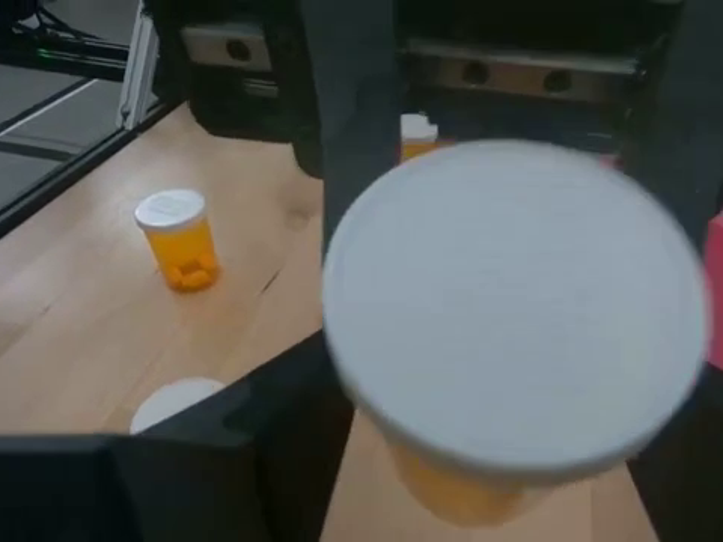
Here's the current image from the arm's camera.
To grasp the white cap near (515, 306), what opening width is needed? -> 4.9 centimeters
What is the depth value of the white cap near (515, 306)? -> 6.2 centimeters
